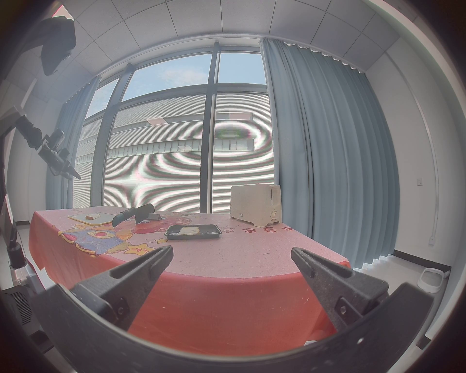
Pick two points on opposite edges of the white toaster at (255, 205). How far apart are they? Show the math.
Physical size ~ 23.5 cm
Edges: (230, 205), (281, 205)
Apparent size = 281 - 230 = 51 px
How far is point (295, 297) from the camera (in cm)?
14.7
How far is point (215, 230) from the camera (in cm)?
38.8
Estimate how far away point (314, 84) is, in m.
0.952
